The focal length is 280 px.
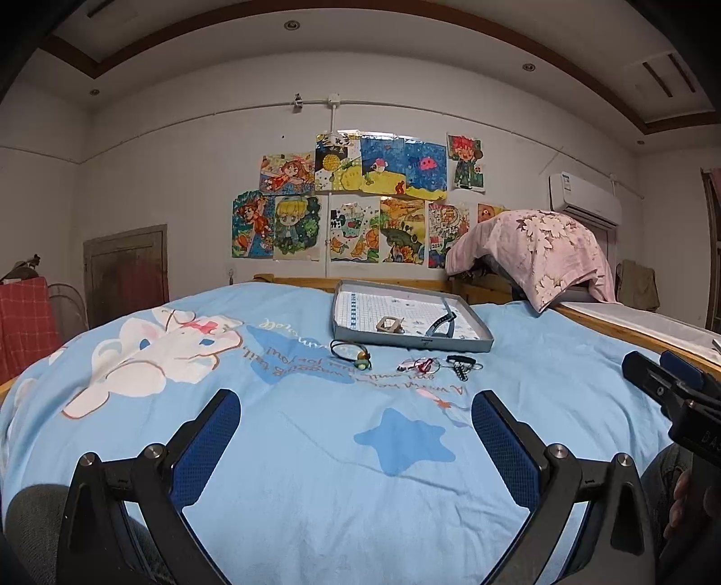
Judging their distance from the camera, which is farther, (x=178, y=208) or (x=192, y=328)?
(x=178, y=208)

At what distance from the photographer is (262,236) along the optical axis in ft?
4.690

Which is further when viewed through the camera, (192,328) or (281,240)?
(281,240)

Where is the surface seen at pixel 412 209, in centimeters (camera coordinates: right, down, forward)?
(31.4, -58.4, 144.9)

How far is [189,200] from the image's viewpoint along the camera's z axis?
1.347 meters

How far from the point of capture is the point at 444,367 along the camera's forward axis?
1.497 feet

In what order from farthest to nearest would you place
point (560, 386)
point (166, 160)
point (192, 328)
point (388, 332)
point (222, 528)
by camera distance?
point (166, 160), point (388, 332), point (192, 328), point (560, 386), point (222, 528)

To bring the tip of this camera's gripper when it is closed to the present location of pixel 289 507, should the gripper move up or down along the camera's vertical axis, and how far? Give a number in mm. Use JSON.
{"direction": "down", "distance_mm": 115}

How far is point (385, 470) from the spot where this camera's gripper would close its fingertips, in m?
0.132

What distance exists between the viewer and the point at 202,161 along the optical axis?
1.300 metres

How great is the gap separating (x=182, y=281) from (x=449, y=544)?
176.2 cm

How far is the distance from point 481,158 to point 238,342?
171.6 cm

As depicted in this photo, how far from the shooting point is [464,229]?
58.58 inches

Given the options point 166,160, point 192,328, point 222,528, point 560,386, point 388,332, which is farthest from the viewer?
point 166,160

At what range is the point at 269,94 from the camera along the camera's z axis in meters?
1.235

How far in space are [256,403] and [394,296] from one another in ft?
1.809

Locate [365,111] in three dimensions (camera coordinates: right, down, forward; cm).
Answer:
(5.5, -118.3, 130.6)

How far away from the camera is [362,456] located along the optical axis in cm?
22.9

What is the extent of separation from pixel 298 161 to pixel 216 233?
0.619m

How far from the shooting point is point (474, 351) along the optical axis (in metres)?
0.559

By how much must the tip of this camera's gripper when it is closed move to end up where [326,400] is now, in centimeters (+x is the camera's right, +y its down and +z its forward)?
(-3.4, 6.3, 17.2)

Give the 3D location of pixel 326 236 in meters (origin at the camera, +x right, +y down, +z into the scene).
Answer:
(-0.158, -0.415, 1.454)

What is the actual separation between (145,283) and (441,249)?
188.0 cm

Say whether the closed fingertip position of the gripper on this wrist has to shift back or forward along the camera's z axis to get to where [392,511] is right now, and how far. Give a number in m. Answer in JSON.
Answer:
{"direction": "forward", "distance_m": 0.042}

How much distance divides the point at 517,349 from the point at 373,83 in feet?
5.517

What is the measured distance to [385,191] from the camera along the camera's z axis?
1.420 m
